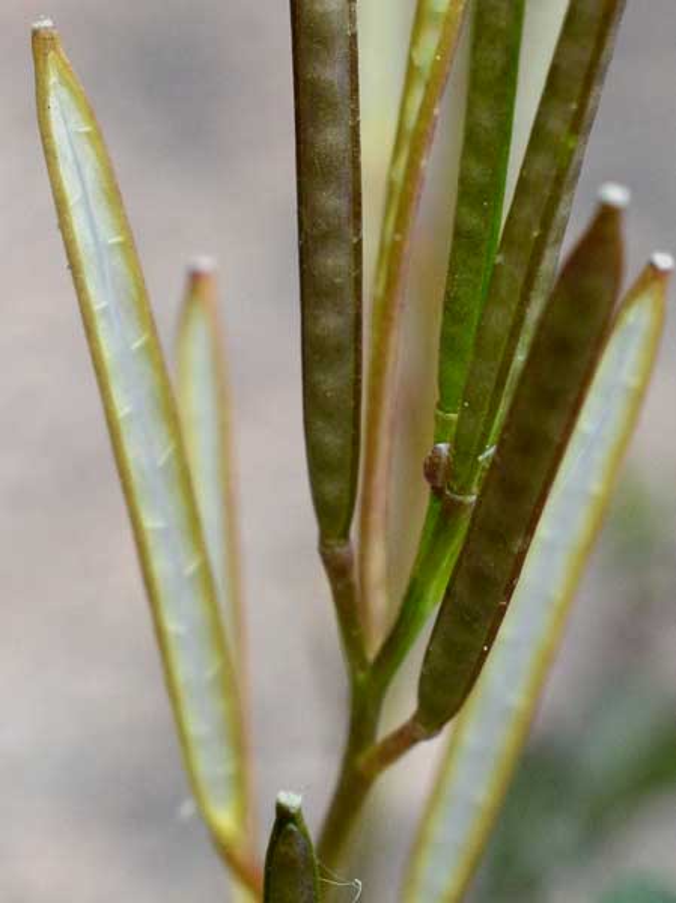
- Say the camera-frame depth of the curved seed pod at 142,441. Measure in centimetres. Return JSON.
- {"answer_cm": 5.3}
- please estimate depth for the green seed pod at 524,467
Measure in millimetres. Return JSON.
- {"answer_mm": 44}
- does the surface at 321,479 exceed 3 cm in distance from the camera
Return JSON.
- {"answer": true}
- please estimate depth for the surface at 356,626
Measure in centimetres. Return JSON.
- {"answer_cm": 5.3}
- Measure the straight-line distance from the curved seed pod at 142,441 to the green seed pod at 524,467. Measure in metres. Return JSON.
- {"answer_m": 0.012}
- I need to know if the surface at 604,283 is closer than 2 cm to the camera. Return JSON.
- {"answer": false}
